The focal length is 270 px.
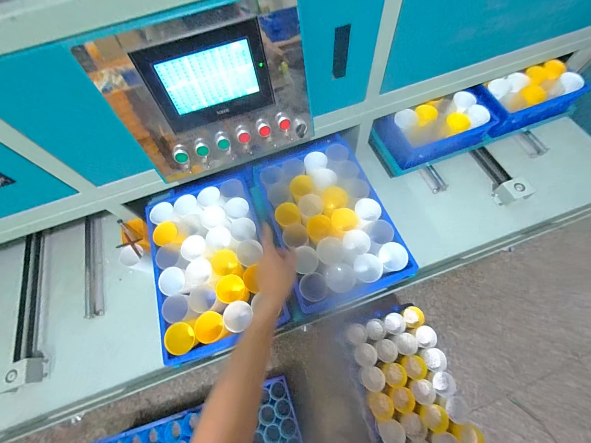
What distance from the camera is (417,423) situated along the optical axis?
738mm

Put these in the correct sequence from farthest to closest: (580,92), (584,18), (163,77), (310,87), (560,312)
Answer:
1. (560,312)
2. (580,92)
3. (584,18)
4. (310,87)
5. (163,77)

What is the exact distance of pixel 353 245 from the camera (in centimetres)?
64.1

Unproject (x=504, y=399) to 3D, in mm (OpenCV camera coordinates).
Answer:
(817, 695, 1045)

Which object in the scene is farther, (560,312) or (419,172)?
(560,312)

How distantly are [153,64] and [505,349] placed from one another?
4.936ft

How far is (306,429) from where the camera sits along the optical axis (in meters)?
1.103

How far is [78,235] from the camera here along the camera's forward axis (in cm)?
83.8

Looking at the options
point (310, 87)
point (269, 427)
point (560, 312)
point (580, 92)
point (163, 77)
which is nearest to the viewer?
point (163, 77)

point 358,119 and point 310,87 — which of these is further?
point 358,119

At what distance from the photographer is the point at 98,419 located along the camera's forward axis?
3.717 feet

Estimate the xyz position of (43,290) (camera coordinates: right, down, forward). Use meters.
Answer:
(-0.757, 0.209, 0.804)

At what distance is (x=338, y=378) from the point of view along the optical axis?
1.143 m

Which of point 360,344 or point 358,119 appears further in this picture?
point 360,344

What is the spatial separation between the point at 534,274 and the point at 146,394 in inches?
69.52

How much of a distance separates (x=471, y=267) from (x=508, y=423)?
0.599m

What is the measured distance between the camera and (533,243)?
1.302m

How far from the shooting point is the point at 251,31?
0.443 meters

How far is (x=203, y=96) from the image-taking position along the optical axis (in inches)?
19.21

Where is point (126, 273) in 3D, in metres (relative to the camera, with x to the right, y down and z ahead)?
(-0.523, 0.160, 0.829)

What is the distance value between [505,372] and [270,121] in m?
1.324

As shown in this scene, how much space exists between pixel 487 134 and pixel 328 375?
108.1 centimetres

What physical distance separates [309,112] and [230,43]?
20.1 centimetres
